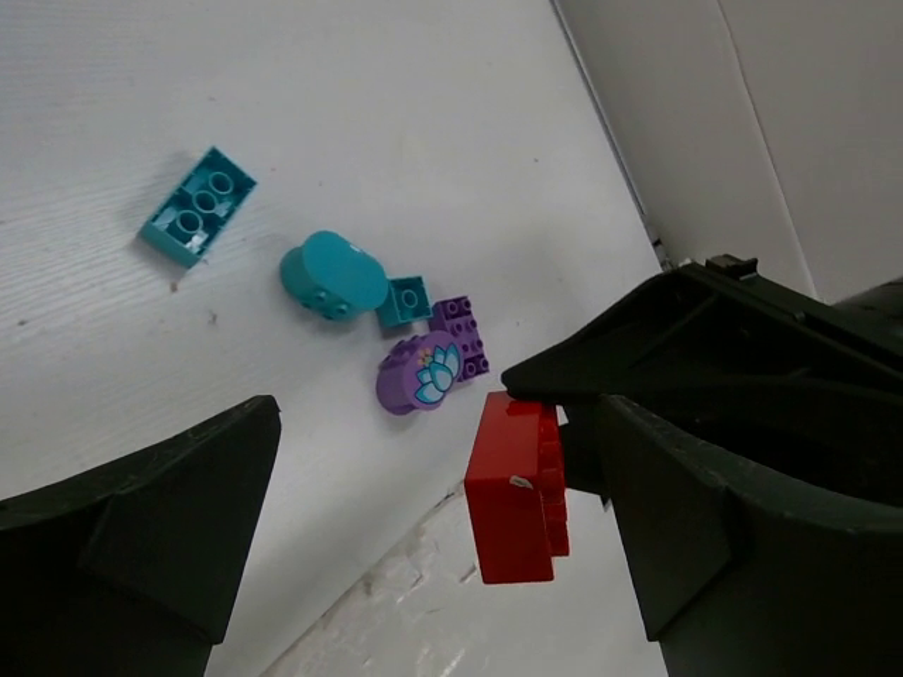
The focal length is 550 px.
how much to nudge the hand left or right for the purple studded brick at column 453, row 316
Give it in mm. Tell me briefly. For the purple studded brick at column 453, row 316: 5 millimetres to the right.
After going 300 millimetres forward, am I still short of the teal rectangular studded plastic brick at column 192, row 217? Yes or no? no
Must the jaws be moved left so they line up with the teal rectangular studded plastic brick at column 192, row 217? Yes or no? yes
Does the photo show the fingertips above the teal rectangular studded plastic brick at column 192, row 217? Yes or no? No.
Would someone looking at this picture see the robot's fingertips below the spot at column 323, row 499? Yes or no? No.
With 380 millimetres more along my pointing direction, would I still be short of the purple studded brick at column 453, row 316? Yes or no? no
